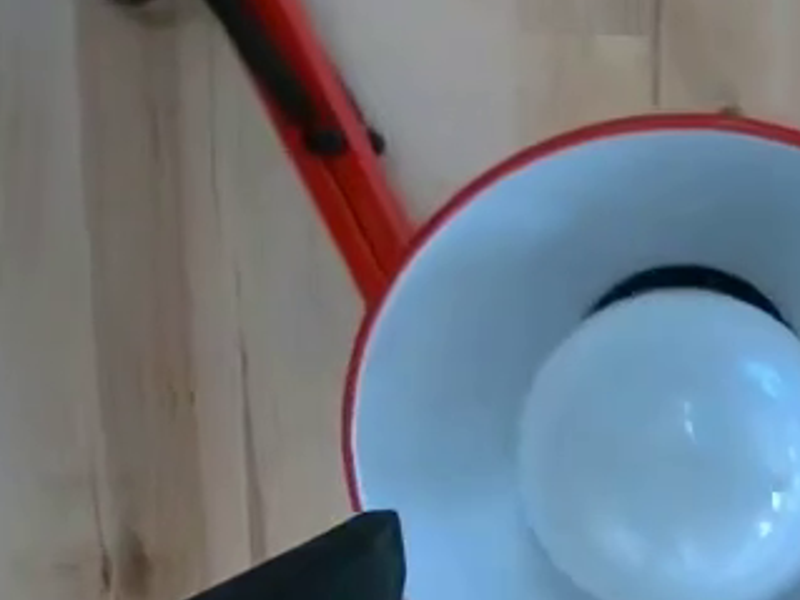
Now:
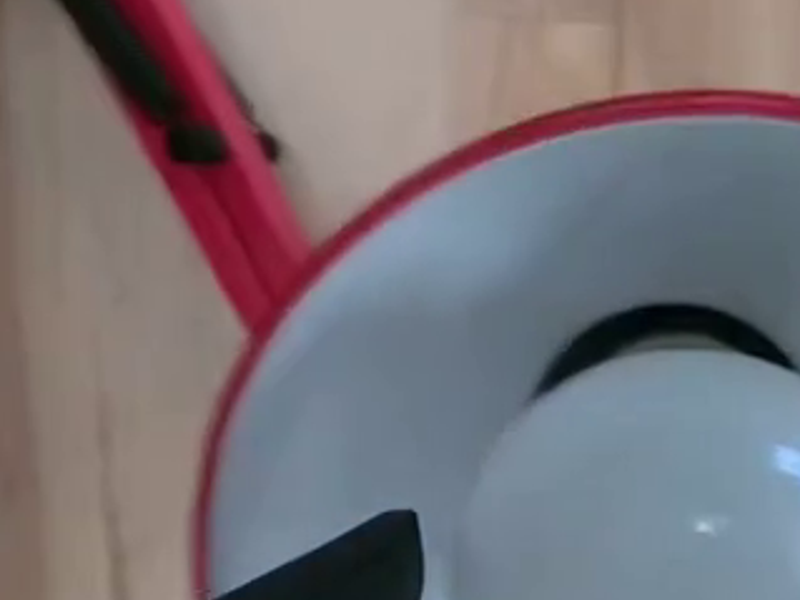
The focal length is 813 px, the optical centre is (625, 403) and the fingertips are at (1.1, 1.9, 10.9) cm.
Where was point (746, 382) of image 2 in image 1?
[728, 320]
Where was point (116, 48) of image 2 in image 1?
[265, 67]
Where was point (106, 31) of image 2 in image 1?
[258, 54]
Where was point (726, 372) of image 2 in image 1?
[713, 312]
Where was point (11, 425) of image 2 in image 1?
[176, 358]
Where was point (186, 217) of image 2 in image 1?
[314, 198]
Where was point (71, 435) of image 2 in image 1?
[220, 367]
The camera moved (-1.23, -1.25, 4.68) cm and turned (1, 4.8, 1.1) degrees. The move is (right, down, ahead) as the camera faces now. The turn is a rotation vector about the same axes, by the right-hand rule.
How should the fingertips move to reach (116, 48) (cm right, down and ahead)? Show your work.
Same point in image 1: (265, 67)
Lens distortion: small
Corrected for the turn = (265, 67) rotated by (-1, -4.8, -1.1) degrees = (177, 78)
Disparity in x = 177 - 116 = 61 px
Pixels from centre = 177 - 625 = -448 px
Depth = (focal length × move right - pixels from centre × move ahead) / disparity = (813 × (-1.23) - (-448) × 4.68) / 61 = (-999.99 - (-2096.64)) / 61 = 1096.65 / 61 = 18.0 cm
Right of the camera ≈ -11.4 cm
Down from the camera ≈ -8.0 cm
From the fingertips = (right, down, depth) - fingertips = (-11.4, -8.0, 18.0) - (1.1, 1.9, 10.9) = (-12.5, -9.9, 7.1) cm
Between the fingers? no
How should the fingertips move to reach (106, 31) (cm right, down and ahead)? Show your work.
Same point in image 1: (258, 54)
Lens distortion: small
Corrected for the turn = (258, 54) rotated by (-1, -4.8, -1.1) degrees = (169, 64)
Disparity in x = 169 - 106 = 63 px
Pixels from centre = 169 - 625 = -456 px
Depth = (focal length × move right - pixels from centre × move ahead) / disparity = (813 × (-1.23) - (-456) × 4.68) / 63 = (-999.99 - (-2134.08)) / 63 = 1134.09 / 63 = 18.0 cm
Right of the camera ≈ -11.7 cm
Down from the camera ≈ -8.3 cm
From the fingertips = (right, down, depth) - fingertips = (-11.7, -8.3, 18.0) - (1.1, 1.9, 10.9) = (-12.8, -10.2, 7.1) cm
Between the fingers? no
